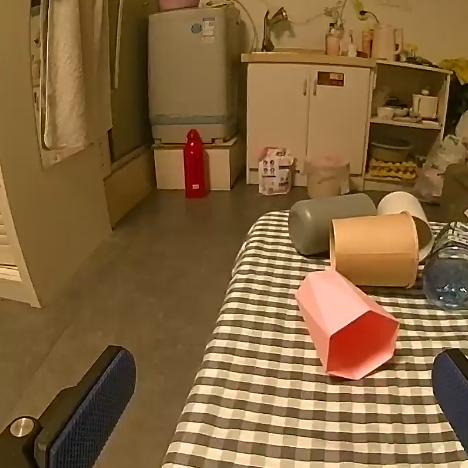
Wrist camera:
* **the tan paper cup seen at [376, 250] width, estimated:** 9.1 cm
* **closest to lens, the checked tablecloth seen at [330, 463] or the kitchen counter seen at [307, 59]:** The checked tablecloth
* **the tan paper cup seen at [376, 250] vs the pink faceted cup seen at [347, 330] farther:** The tan paper cup
